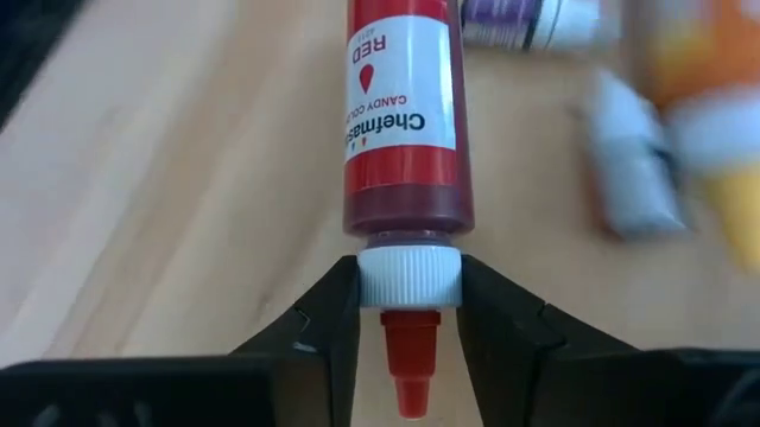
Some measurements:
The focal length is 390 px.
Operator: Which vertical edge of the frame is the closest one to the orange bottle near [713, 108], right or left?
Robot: Right.
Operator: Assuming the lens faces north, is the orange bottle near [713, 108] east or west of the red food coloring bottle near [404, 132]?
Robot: East.
